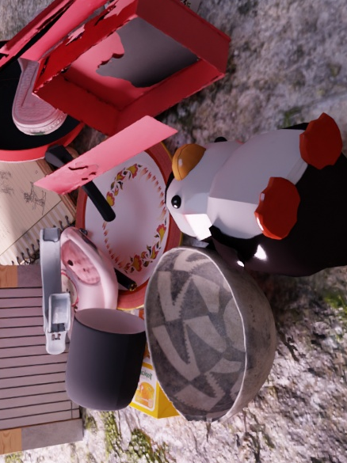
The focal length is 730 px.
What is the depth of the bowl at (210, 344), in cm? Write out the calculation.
Edge pixels: (209, 250), (209, 421)
Physical span ≈ 17.3 cm
Span in the image = 421 - 250 = 171 px
Depth = focal length * physical span / span in the image = 730 * 17.3 / 171 = 73.9 cm
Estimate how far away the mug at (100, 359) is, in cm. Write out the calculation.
Edge pixels: (104, 308), (104, 411)
Physical span ≈ 11.9 cm
Span in the image = 411 - 308 = 103 px
Depth = focal length * physical span / span in the image = 730 * 11.9 / 103 = 84.3 cm
